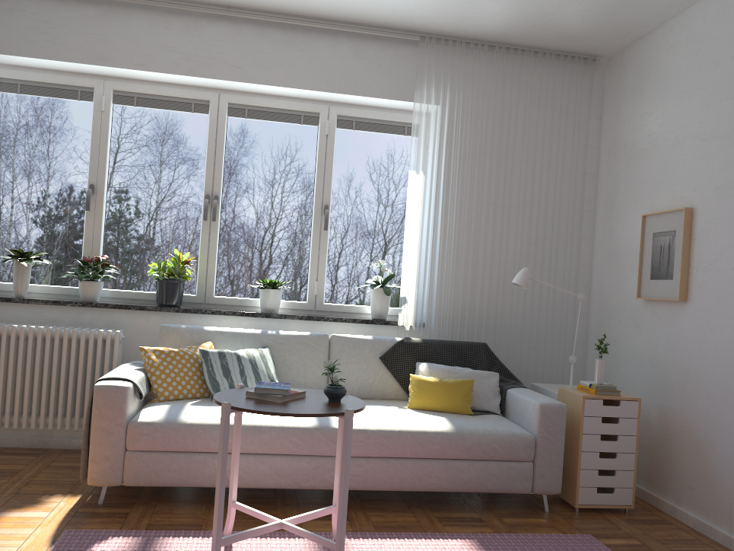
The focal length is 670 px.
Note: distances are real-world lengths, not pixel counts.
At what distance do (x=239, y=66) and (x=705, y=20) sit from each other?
9.25ft

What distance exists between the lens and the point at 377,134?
4.88m

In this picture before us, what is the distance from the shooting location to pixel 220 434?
98.0 inches

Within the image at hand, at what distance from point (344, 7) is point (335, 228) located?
146cm

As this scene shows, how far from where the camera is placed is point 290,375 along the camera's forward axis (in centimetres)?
410

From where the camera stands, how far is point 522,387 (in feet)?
13.5

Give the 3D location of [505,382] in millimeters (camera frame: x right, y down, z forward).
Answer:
(873, 674, 4242)

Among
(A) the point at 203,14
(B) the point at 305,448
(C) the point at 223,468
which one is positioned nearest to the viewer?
(C) the point at 223,468

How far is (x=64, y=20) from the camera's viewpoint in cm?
430

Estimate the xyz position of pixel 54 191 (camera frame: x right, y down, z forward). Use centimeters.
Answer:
(-209, -56, 453)

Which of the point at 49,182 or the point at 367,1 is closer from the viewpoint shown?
the point at 367,1

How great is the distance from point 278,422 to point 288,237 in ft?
5.58

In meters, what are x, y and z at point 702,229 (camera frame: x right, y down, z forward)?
(1.83, -0.25, 3.68)

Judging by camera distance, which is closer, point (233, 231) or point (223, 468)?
point (223, 468)

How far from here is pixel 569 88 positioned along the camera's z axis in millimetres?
4765

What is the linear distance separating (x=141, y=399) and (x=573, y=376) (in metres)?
3.00

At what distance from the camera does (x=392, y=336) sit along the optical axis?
15.2ft

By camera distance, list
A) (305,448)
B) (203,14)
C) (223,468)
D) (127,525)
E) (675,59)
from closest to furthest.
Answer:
(223,468) → (127,525) → (305,448) → (675,59) → (203,14)

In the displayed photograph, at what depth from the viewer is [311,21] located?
14.7 feet

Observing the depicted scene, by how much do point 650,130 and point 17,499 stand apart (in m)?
4.14

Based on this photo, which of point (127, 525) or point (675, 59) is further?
point (675, 59)

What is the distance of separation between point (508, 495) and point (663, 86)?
2.65 meters

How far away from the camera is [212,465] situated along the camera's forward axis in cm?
331
